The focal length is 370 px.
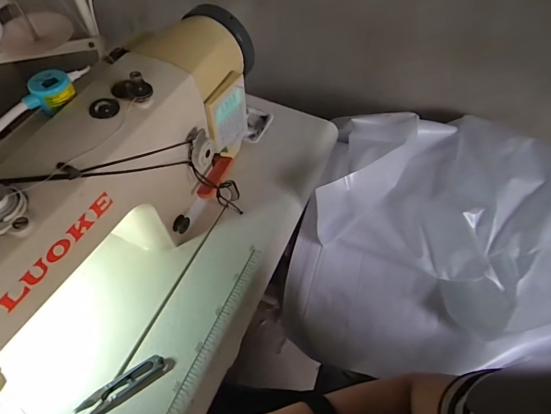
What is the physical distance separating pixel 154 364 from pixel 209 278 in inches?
4.96

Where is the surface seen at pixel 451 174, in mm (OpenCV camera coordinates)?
(428, -79, 877)

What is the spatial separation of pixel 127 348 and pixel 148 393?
62 millimetres

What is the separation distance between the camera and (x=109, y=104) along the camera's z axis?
0.398 meters

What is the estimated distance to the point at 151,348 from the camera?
0.473 meters

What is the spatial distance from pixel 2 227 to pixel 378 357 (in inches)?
25.13

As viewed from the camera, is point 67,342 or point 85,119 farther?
point 67,342

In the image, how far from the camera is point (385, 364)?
70.0cm

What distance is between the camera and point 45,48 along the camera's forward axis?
705mm

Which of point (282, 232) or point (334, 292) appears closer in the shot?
point (282, 232)

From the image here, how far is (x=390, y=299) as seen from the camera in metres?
0.729

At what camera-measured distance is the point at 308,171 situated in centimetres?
65.1

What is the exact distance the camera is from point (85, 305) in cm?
47.8

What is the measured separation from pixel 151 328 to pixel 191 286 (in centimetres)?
7.3

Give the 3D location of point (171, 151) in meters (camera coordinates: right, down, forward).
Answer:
(-0.127, -0.068, 0.458)

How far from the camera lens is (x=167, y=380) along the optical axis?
453 mm

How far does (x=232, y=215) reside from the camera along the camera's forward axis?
583 millimetres

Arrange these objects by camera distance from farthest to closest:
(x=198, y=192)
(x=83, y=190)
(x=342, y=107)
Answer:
(x=342, y=107)
(x=198, y=192)
(x=83, y=190)

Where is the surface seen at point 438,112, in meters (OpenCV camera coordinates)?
(0.424, -0.246, 0.942)

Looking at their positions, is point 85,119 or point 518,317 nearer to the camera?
point 85,119

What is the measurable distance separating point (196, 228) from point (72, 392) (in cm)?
25.1

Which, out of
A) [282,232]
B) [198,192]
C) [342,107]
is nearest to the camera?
[198,192]

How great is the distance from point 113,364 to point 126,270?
11.8 centimetres
